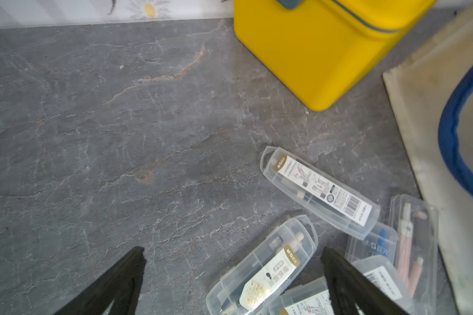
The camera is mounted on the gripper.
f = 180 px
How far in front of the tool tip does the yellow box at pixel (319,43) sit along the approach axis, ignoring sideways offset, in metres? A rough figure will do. 0.15 m
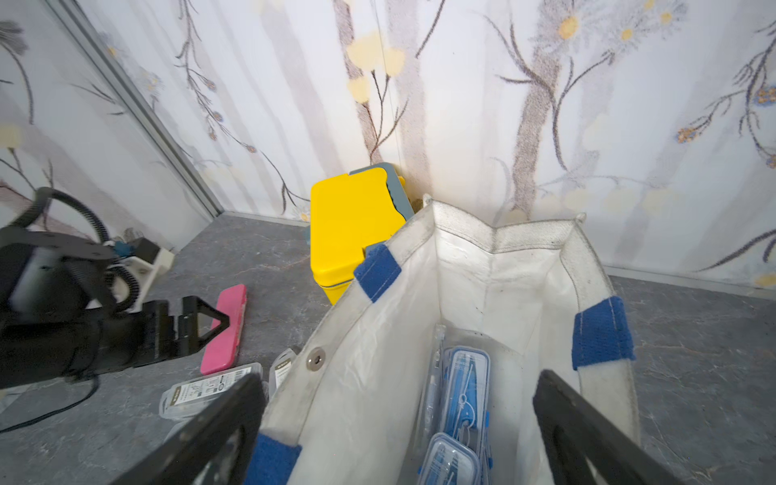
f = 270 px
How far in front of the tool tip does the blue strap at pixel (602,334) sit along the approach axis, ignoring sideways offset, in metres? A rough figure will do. 0.06 m
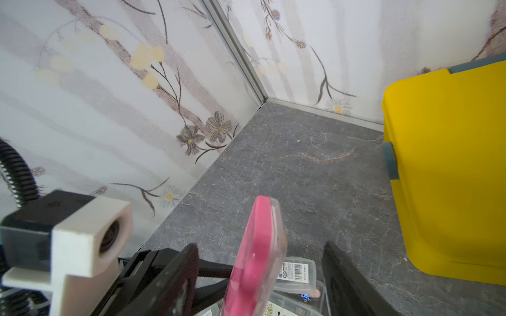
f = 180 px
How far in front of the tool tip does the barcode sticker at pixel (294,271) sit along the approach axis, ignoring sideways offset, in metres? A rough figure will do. 0.12 m
